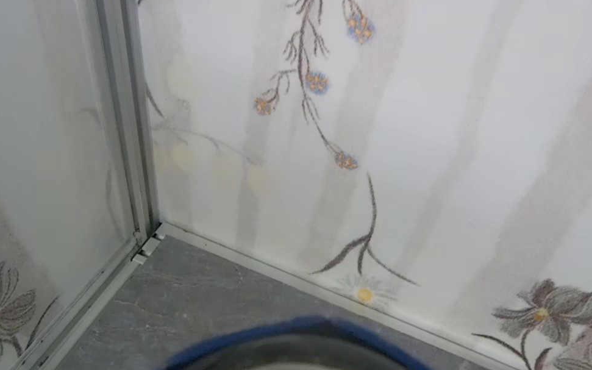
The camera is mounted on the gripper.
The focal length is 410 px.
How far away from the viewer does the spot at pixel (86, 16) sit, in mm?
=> About 372 mm from the camera.
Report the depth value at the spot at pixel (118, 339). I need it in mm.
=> Its depth is about 417 mm.
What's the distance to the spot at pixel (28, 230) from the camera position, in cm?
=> It's about 40.3 cm away.
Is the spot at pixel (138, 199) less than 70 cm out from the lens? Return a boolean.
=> true
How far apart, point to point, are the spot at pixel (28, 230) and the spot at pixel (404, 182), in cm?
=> ~37.5 cm
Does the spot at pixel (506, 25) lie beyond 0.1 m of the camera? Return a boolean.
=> true
